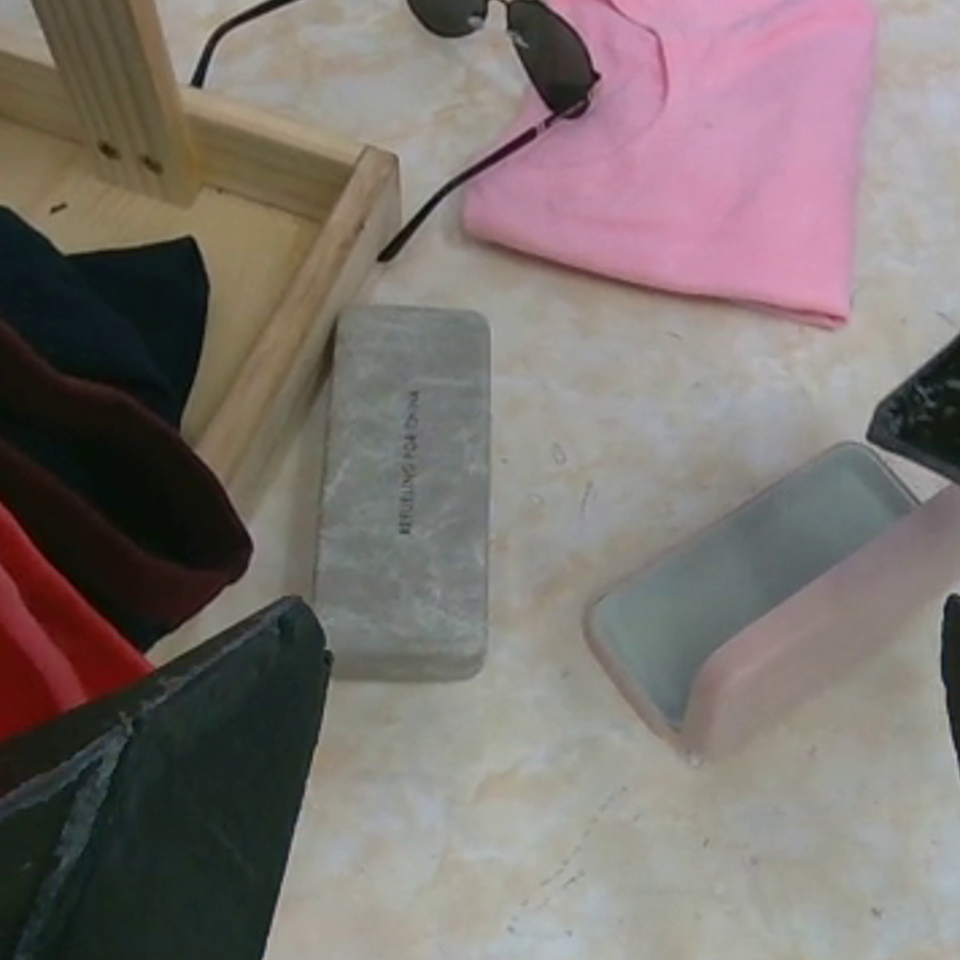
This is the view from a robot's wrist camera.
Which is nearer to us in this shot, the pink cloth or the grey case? grey case
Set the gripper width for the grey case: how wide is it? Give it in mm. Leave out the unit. 65
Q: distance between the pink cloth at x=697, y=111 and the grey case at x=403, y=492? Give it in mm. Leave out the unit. 281
